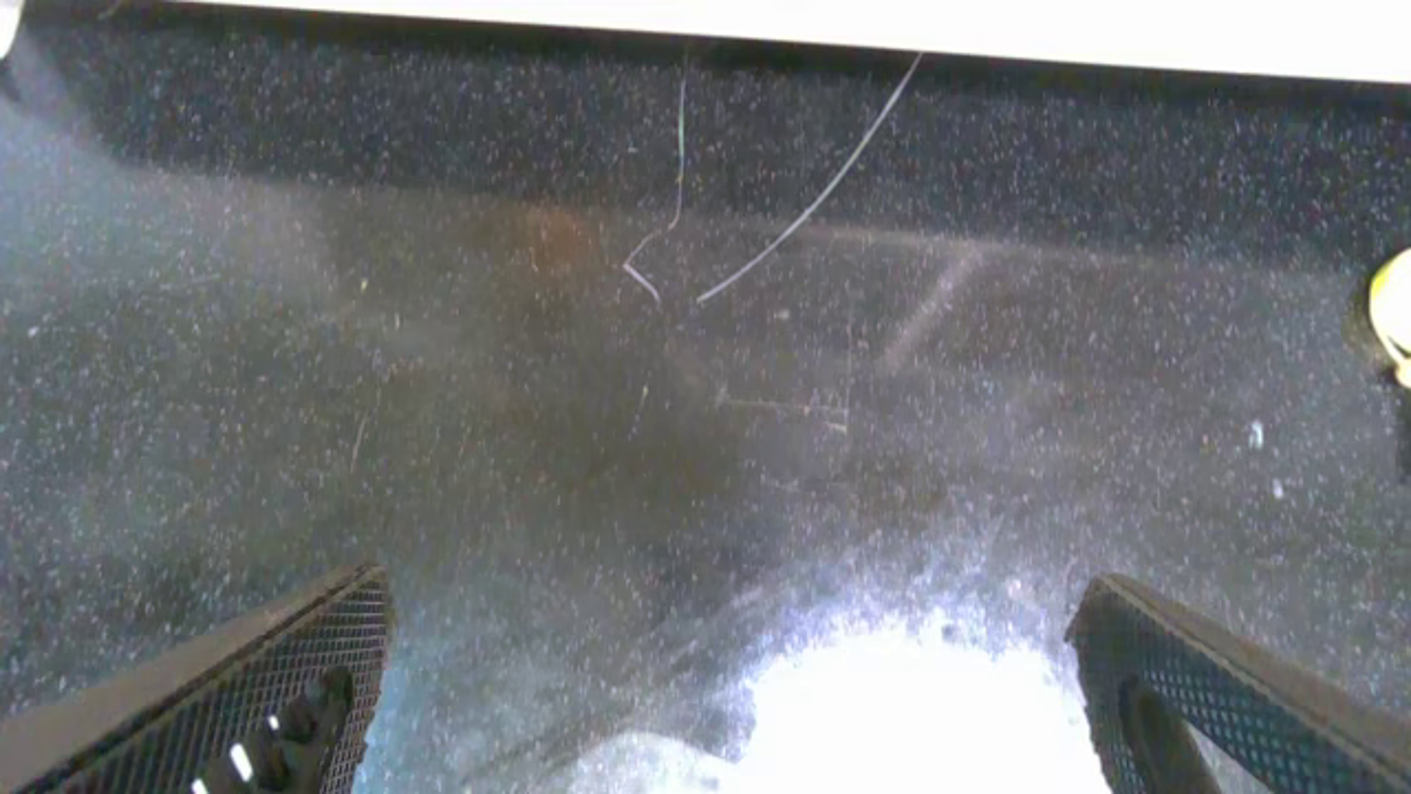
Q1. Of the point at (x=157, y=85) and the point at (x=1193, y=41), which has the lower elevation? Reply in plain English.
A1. It's the point at (x=157, y=85).

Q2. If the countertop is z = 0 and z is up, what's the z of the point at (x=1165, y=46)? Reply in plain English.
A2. Its height is 8.8 cm.

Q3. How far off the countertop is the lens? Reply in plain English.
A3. It's 30.3 cm up.

